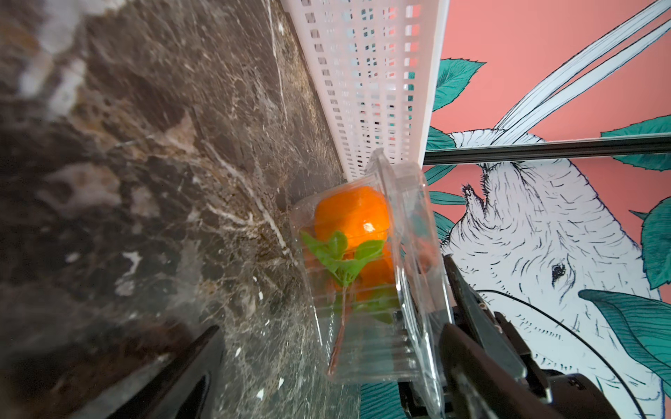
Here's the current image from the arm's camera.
Horizontally, the white perforated basket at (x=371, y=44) is offset from the gripper to the right.
The photo places the white perforated basket at a depth of 17.7 centimeters.
In the eye-in-hand camera, the up/down gap between the gripper's aim and the white perforated basket is 10.8 centimeters up.
